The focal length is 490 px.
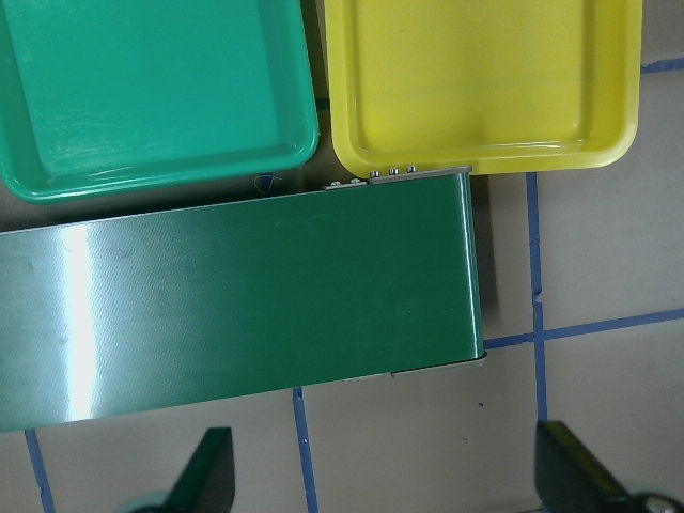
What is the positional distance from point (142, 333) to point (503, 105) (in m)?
0.357

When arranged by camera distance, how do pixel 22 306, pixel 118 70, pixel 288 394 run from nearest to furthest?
1. pixel 22 306
2. pixel 118 70
3. pixel 288 394

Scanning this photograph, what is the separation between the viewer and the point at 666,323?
493mm

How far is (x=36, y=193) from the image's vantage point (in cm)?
39.0

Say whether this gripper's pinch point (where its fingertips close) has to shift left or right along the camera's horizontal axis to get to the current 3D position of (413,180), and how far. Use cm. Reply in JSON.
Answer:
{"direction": "right", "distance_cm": 3.9}

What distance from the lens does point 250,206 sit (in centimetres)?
36.5

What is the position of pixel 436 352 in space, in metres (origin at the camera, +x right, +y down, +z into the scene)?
(0.071, 0.079, 0.396)

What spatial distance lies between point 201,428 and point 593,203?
1.388 ft

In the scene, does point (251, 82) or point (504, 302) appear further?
point (504, 302)

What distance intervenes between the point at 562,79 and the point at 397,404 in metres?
0.336

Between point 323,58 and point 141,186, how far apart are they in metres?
0.184

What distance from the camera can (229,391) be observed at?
383 millimetres

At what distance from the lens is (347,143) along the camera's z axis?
1.323ft

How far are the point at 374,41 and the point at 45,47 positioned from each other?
0.877 feet

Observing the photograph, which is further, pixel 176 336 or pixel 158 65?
pixel 158 65

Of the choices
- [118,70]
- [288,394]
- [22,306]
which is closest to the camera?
[22,306]

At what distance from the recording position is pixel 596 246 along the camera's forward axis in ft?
1.546

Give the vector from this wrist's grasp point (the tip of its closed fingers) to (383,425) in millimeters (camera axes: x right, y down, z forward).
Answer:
(23, 107, 320)

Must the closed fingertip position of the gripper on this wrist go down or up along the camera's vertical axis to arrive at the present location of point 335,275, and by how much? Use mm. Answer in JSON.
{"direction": "up", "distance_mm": 43}

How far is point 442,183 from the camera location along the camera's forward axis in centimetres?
37.7

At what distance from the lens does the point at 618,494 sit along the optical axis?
110 millimetres

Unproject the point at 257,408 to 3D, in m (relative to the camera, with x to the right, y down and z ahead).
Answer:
(-0.085, 0.146, 0.463)

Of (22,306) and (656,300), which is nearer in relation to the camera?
(22,306)

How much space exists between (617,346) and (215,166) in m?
0.421

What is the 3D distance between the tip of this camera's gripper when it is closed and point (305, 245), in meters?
0.228

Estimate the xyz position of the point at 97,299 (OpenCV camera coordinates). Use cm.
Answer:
(-18.5, 3.4, 36.5)

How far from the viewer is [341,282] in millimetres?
381
